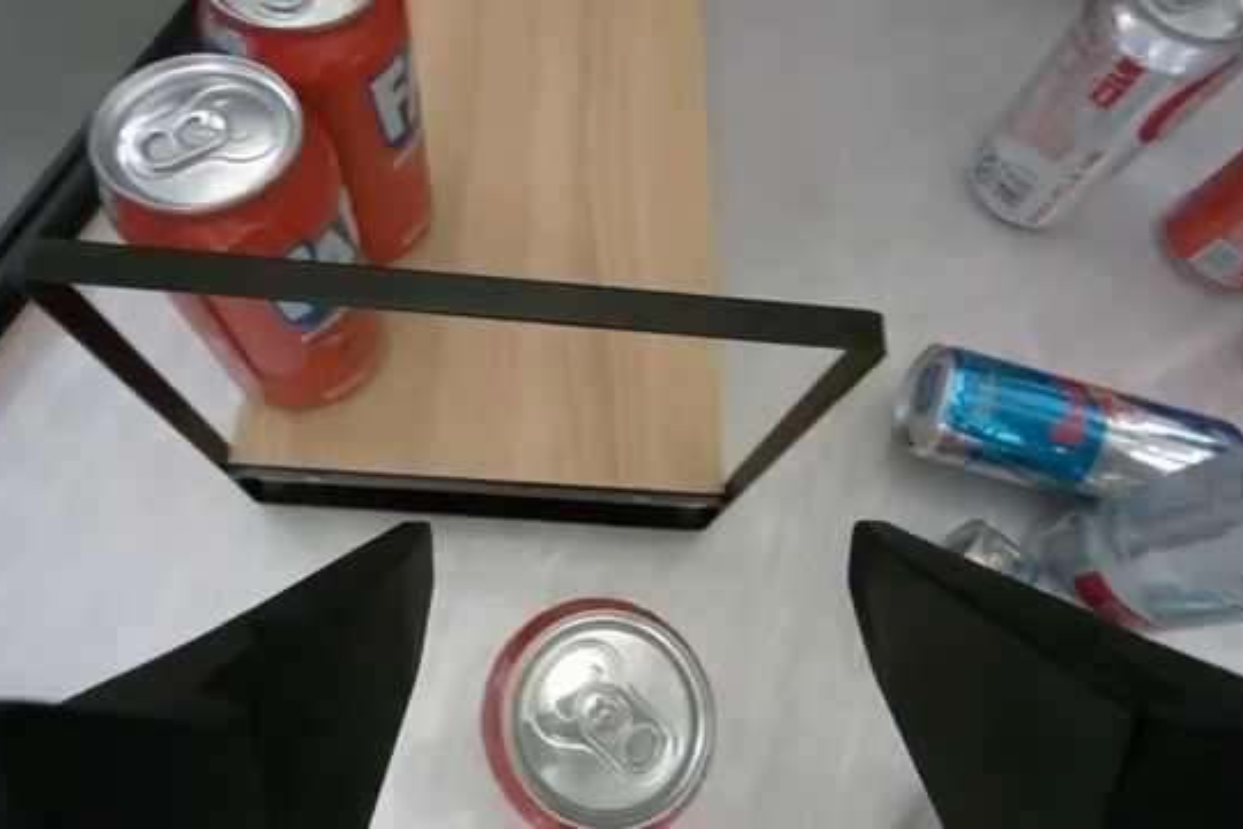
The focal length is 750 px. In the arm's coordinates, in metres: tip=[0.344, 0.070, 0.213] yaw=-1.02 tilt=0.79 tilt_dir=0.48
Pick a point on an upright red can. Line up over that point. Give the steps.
Upright red can: at (597, 719)
Where the gripper would land: (577, 651)
Offset right in the image ≈ 0.005 m
Offset up in the image ≈ -0.017 m
Image right, in the arm's axes = (cos(yaw), sin(yaw)) = (cos(-1.02), sin(-1.02)) = (0.523, -0.852)
Image up, in the arm's axes = (-sin(yaw), cos(yaw)) = (0.852, 0.523)
Move = offset right × image right + offset up × image up = 0.005 × (0.523, -0.852) + (-0.017) × (0.852, 0.523) = (-0.012, -0.013) m
Target = tip + move = (0.344, 0.070) + (-0.012, -0.013) = (0.332, 0.057) m
Distance to move = √((-0.012)² + (-0.013)²) = 0.018 m
Lined up to begin with (within 0.02 m)? 0.018 < 0.02, so yes
